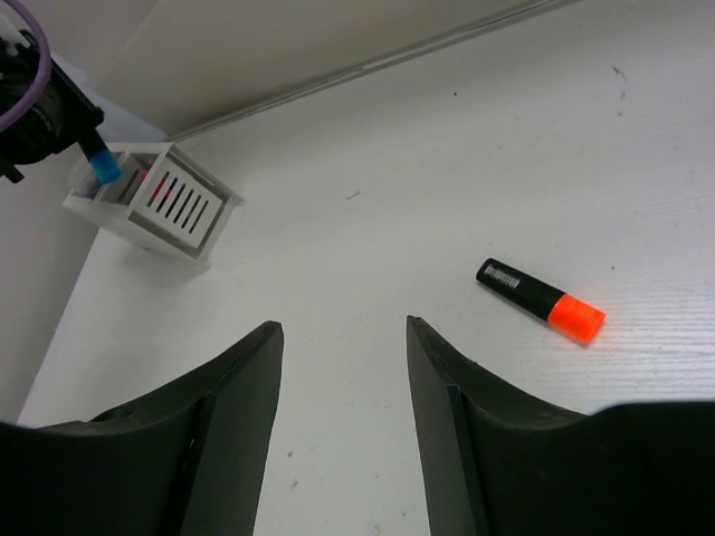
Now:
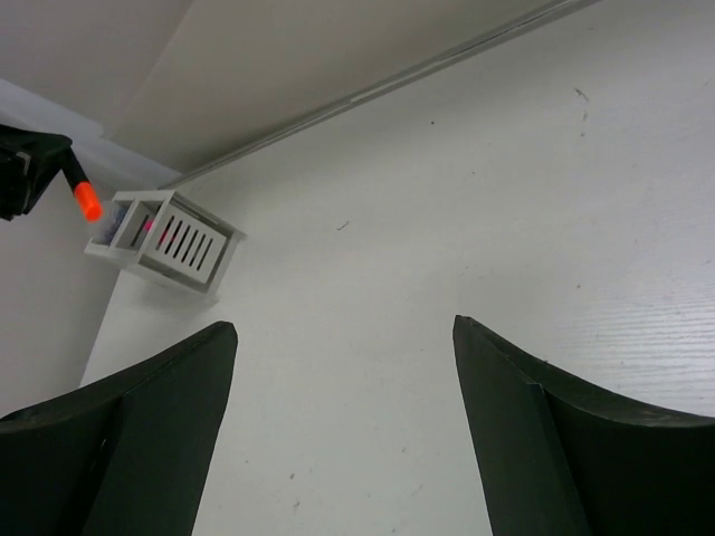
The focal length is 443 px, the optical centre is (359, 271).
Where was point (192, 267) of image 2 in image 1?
[185, 229]
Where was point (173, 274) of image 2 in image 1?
[164, 235]
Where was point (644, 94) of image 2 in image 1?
[687, 76]
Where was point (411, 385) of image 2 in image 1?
hidden
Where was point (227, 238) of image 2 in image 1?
[223, 202]
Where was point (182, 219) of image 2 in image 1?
[177, 176]
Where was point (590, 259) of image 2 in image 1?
[626, 241]
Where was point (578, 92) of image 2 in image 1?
[615, 70]
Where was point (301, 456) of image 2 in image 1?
[301, 433]
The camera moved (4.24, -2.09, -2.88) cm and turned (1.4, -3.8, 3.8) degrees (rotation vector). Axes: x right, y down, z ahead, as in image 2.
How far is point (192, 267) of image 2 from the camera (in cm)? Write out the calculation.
Match in image 1: (185, 229)
Lens distortion: small
With the camera's turn undone = (185, 229) rotated by (-1.4, 3.8, -3.8) degrees = (216, 251)
Parallax in x = 216 - 192 = 24 px
Pixels from centre = 216 - 359 = -143 px
Depth = (focal length * move right - pixels from centre * move ahead) / parallax = (443 * 4.24 - (-143) * (-2.88)) / 24 = (1878.32 - 411.84) / 24 = 1466.48 / 24 = 61.1 cm
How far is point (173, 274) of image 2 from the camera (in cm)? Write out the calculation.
Match in image 1: (164, 235)
Lens distortion: small
With the camera's turn undone = (164, 235) rotated by (-1.4, 3.8, -3.8) degrees = (197, 258)
Parallax in x = 197 - 173 = 24 px
Pixels from centre = 197 - 359 = -162 px
Depth = (focal length * move right - pixels from centre * move ahead) / parallax = (443 * 4.24 - (-162) * (-2.88)) / 24 = (1878.32 - 466.56) / 24 = 1411.76 / 24 = 58.8 cm
